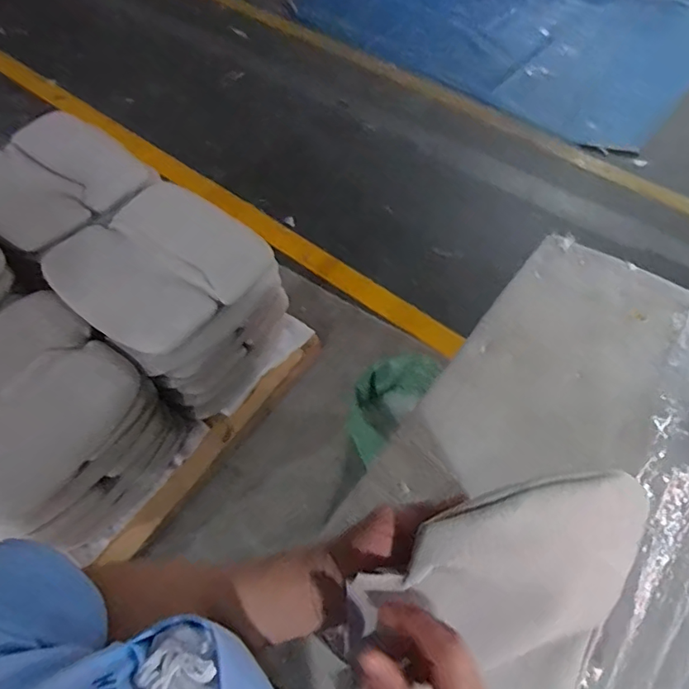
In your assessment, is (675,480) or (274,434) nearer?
(675,480)

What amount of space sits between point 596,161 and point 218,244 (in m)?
2.033

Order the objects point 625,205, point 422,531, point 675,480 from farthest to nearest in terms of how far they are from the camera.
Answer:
point 625,205, point 675,480, point 422,531

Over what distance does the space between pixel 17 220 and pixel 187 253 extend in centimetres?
51.9

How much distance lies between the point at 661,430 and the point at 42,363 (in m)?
1.207

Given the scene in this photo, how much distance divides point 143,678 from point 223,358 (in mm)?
1081

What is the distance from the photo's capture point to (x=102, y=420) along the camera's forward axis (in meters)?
1.117

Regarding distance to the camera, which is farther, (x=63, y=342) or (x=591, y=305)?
(x=63, y=342)

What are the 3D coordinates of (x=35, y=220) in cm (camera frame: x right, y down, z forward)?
(-87.3, -34.8, 144.1)

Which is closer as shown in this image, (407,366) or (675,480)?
(675,480)

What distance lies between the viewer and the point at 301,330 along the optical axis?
5.369 ft

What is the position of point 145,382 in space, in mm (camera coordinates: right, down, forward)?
(-453, 86, 1166)

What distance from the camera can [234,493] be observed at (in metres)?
1.462

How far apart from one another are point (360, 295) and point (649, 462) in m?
1.320

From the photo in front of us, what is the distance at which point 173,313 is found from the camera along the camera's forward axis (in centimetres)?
121.6

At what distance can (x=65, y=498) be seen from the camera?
3.595 feet

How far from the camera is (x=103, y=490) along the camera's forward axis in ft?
3.836

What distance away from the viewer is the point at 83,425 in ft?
3.648

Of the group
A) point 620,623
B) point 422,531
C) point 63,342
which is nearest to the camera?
point 422,531

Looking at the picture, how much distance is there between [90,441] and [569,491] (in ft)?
3.386

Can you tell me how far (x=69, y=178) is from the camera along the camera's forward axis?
4.484 feet

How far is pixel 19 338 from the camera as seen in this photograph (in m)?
1.140

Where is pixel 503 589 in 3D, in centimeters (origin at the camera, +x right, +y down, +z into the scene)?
(11.8, 18.2, 38.0)
